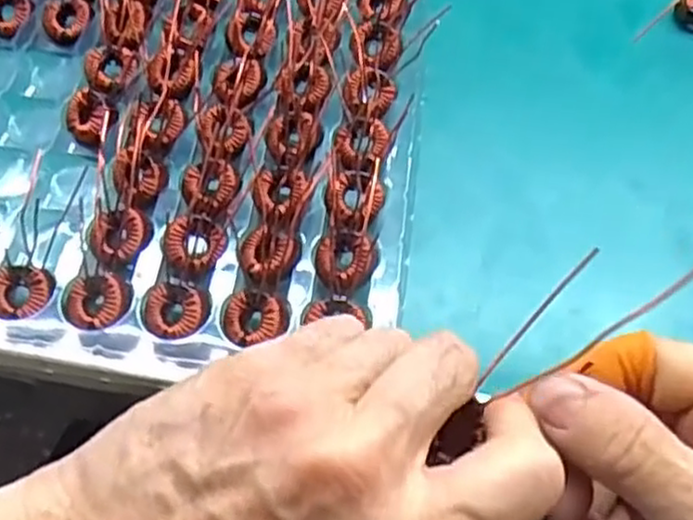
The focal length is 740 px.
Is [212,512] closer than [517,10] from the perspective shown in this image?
Yes

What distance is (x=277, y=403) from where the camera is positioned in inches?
6.84

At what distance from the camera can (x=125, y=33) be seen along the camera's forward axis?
1.306 ft

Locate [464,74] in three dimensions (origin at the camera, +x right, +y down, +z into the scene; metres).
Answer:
(0.065, -0.103, 0.412)

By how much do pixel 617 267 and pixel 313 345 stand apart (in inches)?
7.94

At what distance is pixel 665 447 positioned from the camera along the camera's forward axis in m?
0.194

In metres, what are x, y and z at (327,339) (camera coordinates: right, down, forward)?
(-0.005, 0.022, 0.204)

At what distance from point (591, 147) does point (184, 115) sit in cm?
21.0

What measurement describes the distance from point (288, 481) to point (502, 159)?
261 millimetres

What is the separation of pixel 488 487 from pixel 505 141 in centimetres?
25.4

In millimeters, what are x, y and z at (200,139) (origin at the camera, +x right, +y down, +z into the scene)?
(-71, -59, 362)

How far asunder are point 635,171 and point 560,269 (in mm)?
73

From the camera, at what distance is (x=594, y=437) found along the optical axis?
200mm

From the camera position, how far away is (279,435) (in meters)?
0.170

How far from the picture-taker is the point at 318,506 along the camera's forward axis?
16.1 cm

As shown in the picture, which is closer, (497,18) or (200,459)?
(200,459)

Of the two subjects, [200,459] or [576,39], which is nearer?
[200,459]

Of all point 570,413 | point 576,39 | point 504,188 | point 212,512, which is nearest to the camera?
point 212,512

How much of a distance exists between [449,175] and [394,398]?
0.704 ft

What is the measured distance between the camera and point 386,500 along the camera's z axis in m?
0.166

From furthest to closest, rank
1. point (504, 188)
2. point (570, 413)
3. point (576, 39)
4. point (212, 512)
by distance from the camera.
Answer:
point (576, 39)
point (504, 188)
point (570, 413)
point (212, 512)

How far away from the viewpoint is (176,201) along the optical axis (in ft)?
1.134

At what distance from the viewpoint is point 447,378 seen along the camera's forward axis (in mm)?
188
